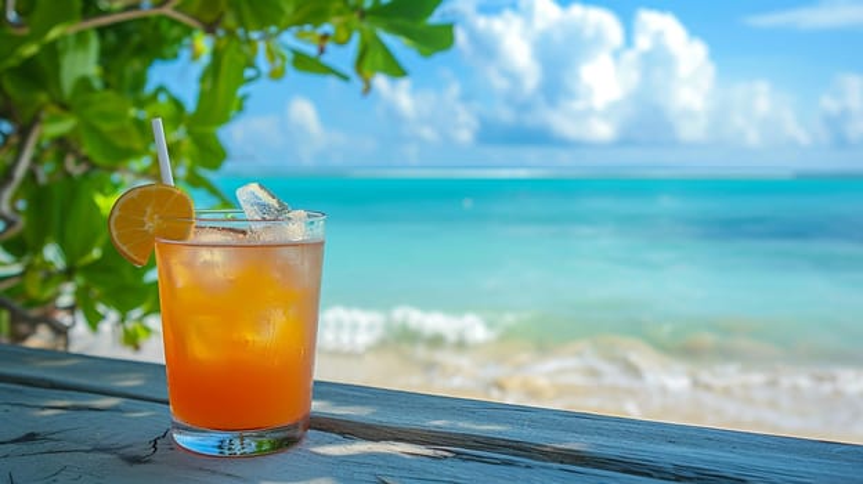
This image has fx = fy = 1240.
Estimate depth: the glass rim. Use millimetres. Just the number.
648

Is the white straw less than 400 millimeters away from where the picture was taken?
no

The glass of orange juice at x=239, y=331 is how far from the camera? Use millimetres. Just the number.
620

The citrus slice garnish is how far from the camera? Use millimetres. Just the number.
631

